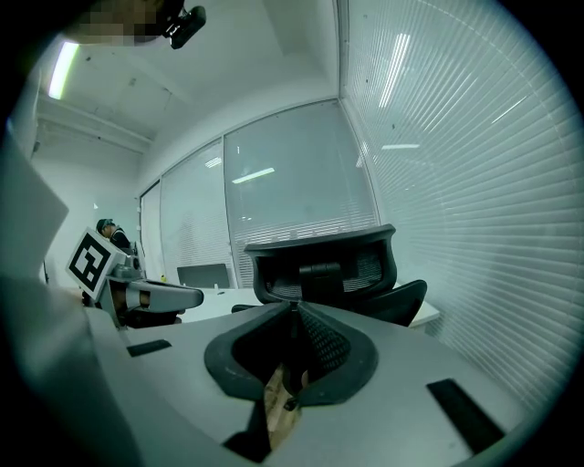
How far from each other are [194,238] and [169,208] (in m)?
0.703

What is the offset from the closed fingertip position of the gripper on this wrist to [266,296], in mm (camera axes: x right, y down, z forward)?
(-56, 97, 193)

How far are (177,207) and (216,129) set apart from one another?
105.1 centimetres

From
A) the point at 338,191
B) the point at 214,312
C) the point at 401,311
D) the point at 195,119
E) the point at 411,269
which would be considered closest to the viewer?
the point at 401,311

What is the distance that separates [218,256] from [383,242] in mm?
1343

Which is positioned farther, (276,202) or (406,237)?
(276,202)

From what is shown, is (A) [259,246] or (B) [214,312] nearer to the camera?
(A) [259,246]

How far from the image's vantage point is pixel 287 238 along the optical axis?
107.1 cm

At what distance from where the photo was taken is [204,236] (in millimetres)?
1261

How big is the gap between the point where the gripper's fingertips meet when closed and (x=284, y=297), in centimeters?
20.5

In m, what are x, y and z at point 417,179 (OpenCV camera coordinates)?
(0.515, -0.223, 0.440)

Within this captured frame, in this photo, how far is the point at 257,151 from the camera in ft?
3.802

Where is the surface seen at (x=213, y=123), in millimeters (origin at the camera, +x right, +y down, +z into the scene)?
(-1011, -1363, 1305)

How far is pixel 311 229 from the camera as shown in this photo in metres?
1.034

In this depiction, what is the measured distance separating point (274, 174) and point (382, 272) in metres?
1.095

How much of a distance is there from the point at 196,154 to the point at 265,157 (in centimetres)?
100.5

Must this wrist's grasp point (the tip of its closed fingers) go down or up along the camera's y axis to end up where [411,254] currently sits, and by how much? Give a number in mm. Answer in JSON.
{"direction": "down", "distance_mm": 62}

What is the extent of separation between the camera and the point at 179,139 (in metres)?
1.458

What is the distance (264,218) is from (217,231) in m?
0.507

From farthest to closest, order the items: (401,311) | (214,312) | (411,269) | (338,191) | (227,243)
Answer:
(227,243) > (338,191) > (214,312) > (411,269) > (401,311)

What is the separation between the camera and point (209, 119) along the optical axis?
1325mm

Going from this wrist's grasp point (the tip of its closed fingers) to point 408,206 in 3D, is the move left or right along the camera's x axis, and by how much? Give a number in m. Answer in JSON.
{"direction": "right", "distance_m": 0.560}

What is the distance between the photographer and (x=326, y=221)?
1.013m

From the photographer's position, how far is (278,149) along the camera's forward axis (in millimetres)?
1114

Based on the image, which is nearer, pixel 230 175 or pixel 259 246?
pixel 259 246

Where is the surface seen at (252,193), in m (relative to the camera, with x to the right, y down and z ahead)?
(-0.366, -0.340, 1.154)

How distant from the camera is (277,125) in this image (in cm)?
112.7
